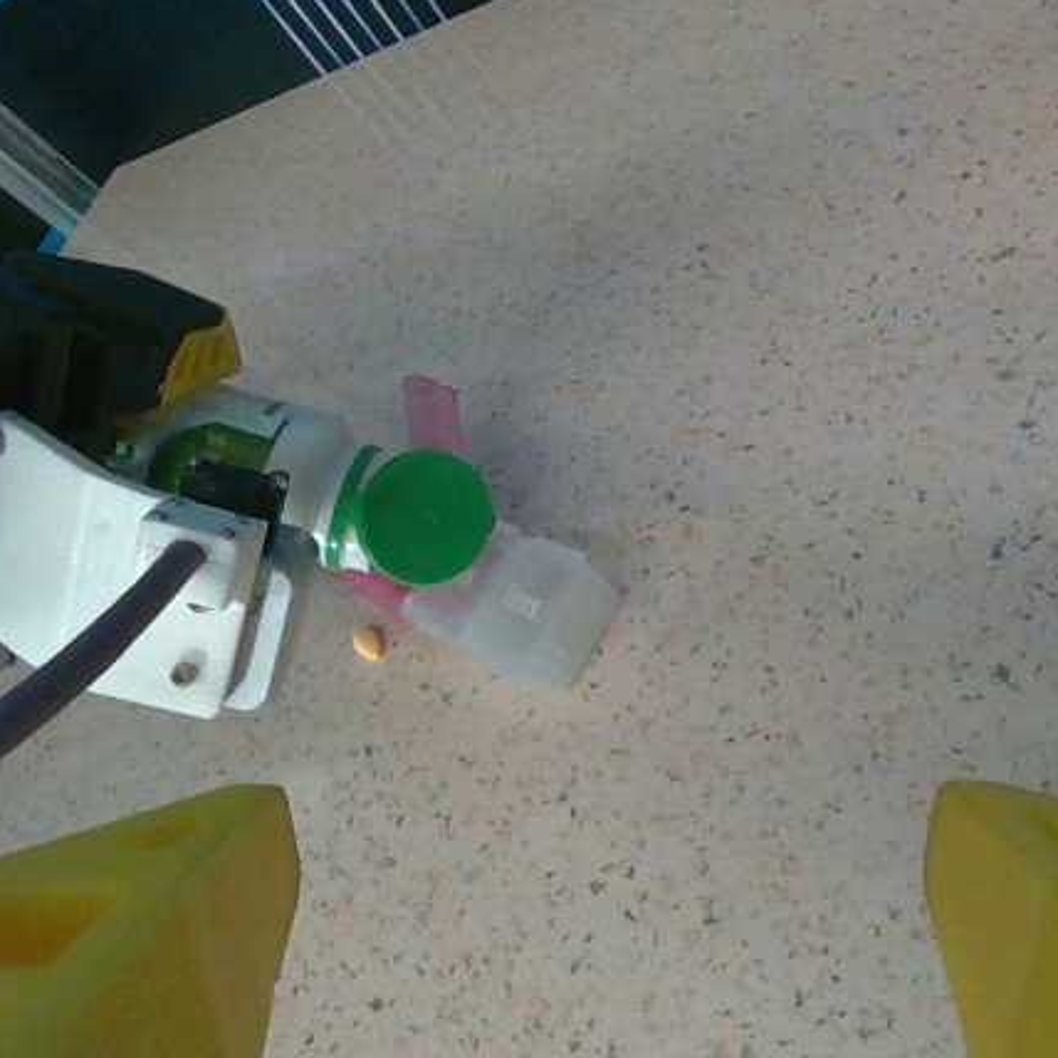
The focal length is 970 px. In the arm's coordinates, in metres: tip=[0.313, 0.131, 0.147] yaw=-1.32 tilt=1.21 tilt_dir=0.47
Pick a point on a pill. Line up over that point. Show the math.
Pill: pixel (374, 643)
Going straight down, the gripper lands at: (959, 1046)
Error right in the image ≈ -0.162 m
Error up in the image ≈ 0.130 m
Image right, in the arm's axes = (cos(yaw), sin(yaw)) = (cos(-1.32), sin(-1.32)) = (0.248, -0.969)
Image up, in the arm's axes = (-sin(yaw), cos(yaw)) = (0.969, 0.248)
Move = error right · image right + error up · image up = -0.162 · (0.248, -0.969) + 0.130 · (0.969, 0.248) = (0.086, 0.189) m
Goal = tip + move = (0.313, 0.131) + (0.086, 0.189) = (0.399, 0.320) m
Length of the move = √(0.086² + 0.189²) = 0.208 m
Lined up before the move (within 0.02 m)? 0.208 ≥ 0.02, so no
